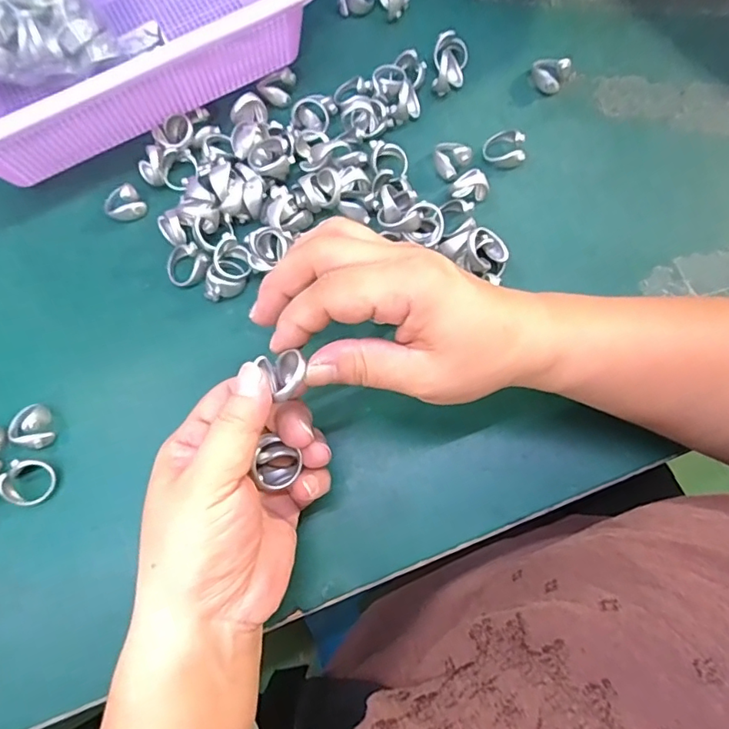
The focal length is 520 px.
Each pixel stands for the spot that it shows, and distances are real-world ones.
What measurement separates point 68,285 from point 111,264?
0.099 ft

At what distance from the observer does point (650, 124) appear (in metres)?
0.350

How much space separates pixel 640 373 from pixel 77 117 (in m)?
0.354

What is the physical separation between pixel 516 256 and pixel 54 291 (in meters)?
0.295

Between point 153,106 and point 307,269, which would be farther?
point 153,106

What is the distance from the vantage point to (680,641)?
0.160 meters

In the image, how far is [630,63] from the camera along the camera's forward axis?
0.368 m

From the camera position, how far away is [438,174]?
34.7cm

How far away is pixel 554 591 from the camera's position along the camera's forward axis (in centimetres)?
20.9

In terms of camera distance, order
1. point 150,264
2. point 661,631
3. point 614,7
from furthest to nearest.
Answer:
point 614,7 > point 150,264 > point 661,631

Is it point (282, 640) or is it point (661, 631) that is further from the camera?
point (282, 640)

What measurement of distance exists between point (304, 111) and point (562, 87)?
178 mm

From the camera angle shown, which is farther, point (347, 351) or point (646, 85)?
point (646, 85)

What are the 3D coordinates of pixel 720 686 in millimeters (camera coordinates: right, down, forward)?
(101, 91, 149)

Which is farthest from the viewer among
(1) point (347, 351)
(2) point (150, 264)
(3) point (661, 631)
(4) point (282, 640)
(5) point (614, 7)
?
(4) point (282, 640)

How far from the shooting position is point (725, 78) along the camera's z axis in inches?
14.21

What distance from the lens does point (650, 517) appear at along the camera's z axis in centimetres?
23.0

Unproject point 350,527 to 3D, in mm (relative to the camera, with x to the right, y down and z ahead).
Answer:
(-8, 90, 289)

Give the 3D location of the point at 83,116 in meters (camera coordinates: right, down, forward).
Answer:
(-0.176, -0.155, 0.328)

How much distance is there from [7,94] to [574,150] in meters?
0.402

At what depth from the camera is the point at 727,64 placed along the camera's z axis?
0.361 metres

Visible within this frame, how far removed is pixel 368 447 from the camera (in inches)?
11.93

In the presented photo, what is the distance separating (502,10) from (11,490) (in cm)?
45.1
